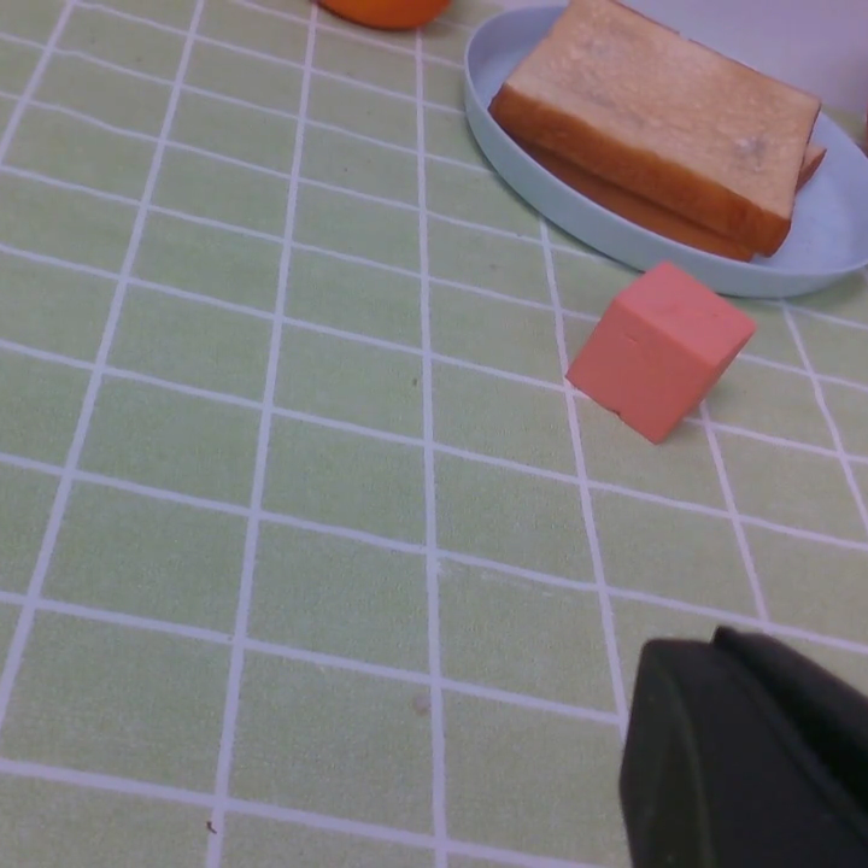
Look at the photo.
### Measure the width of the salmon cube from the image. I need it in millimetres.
36 millimeters

